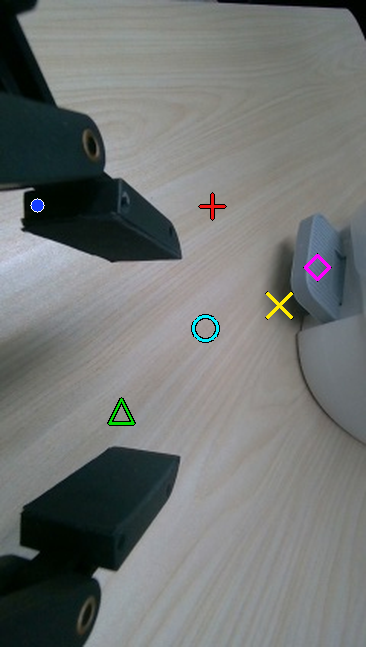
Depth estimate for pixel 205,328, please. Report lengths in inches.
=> 6.9
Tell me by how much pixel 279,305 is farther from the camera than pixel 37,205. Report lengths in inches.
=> 5.8
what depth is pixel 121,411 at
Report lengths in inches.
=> 5.5
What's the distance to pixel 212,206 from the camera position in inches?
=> 7.9
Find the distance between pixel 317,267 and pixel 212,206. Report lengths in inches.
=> 2.9
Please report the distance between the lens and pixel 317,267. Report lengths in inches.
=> 7.8
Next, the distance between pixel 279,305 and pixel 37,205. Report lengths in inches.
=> 6.9
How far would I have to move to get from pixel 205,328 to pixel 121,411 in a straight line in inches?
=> 2.5
